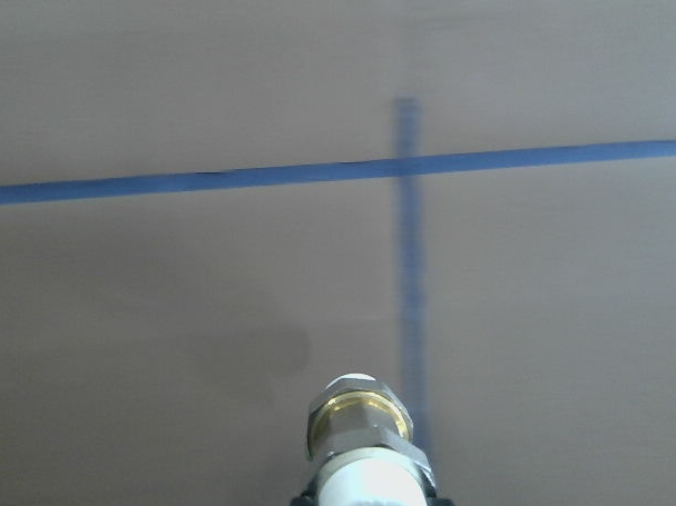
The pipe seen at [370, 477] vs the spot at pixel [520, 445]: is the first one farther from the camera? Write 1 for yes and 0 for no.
0
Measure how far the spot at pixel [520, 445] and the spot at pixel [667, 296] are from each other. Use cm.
12 cm
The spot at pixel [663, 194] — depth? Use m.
0.30 m
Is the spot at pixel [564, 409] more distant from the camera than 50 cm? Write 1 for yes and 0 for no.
0
